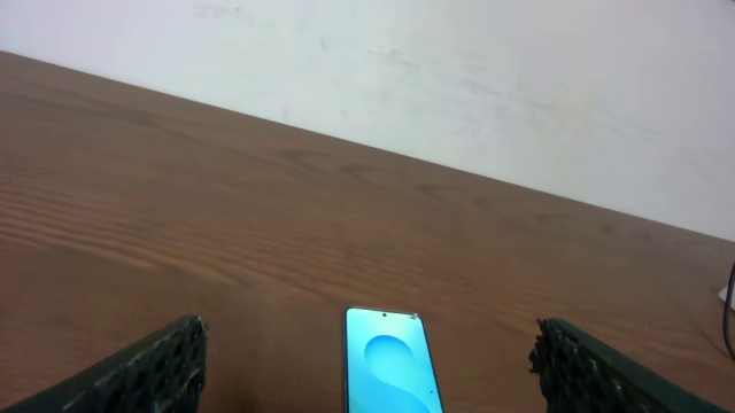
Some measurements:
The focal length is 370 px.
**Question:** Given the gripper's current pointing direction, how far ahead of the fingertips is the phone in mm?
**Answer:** approximately 107 mm

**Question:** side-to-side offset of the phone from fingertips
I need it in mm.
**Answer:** right 15 mm

